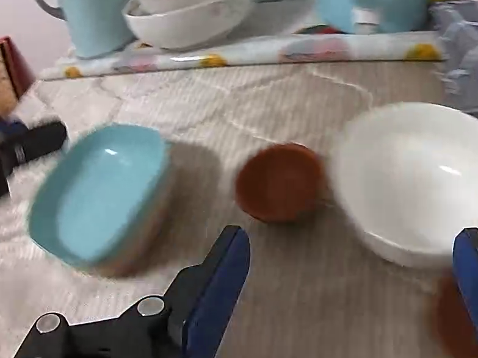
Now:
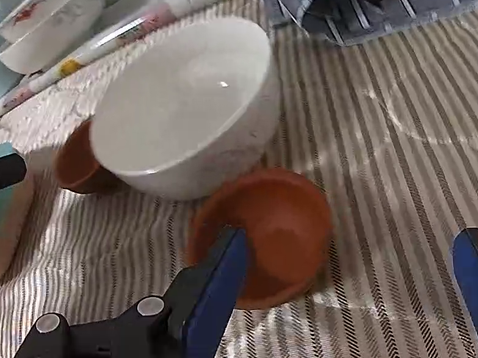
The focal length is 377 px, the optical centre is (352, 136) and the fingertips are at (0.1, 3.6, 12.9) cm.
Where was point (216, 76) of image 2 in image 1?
[442, 159]
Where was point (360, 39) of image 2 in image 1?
out of view
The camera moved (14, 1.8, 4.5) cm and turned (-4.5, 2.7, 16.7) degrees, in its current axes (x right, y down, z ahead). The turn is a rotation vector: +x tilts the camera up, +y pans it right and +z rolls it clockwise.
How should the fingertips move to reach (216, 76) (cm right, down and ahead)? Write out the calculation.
Same point in image 1: (442, 159)
Lens distortion: small
With the camera's turn undone = (442, 159) rotated by (4.5, -2.7, -16.7) degrees = (422, 106)
Disparity in x = 422 − 216 = 206 px
Pixels from centre = 422 − 352 = 70 px
Depth = (focal length × move right − pixels from centre × move ahead) ÷ disparity = (377 × 14 − 70 × 4.5) ÷ 206 = (5278 − 315) ÷ 206 = 4963 ÷ 206 = 24.1 cm
Right of the camera ≈ -9.2 cm
Down from the camera ≈ -4.0 cm
Offset = (right, down, depth) − fingertips = (-9.2, -4.0, 24.1) − (0.1, 3.6, 12.9) = (-9.3, -7.6, 11.2) cm
Between the fingers? no
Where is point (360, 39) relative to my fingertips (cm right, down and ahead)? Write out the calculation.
Same point in image 1: out of view, so can't triangulate
Depth by eye ≈ 27.3 cm
Right of the camera = (x − centre x) × depth ÷ focal length = (360 − 352) × 27.3 ÷ 377 = 0.6 cm
Down from the camera = (y − centre y) × depth ÷ focal length = (39 − 136) × 27.3 ÷ 377 = -7.0 cm
Offset = (right, down, depth) − fingertips = (0.6, -7.0, 27.3) − (0.1, 3.6, 12.9) = (0.5, -10.6, 14.4) cm
Between the fingers? no
